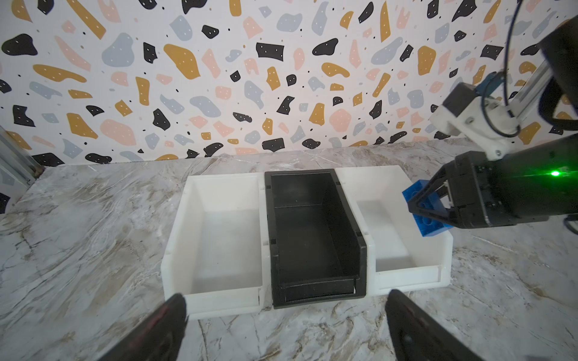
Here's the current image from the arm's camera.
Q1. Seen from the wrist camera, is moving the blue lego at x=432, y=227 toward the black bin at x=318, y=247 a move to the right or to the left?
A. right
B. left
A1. B. left

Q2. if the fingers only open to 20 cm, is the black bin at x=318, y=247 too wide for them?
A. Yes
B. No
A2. B. No

